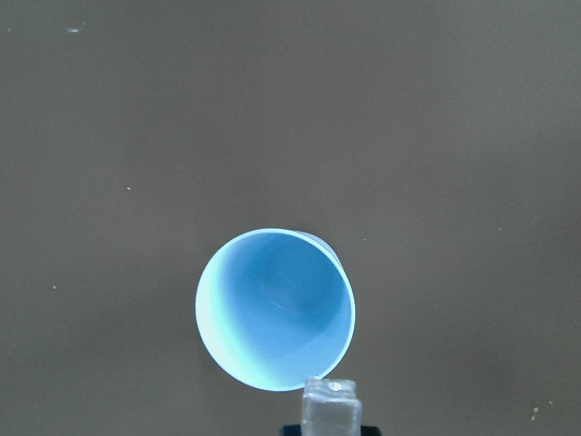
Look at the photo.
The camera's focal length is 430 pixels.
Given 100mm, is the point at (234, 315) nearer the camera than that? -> No
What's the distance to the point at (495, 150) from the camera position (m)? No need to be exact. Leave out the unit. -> 0.26
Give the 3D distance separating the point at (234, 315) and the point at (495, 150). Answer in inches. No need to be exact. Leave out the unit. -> 7
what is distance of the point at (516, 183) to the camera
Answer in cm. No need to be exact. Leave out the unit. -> 26
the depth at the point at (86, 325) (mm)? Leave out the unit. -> 315
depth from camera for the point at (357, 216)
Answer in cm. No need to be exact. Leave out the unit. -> 28
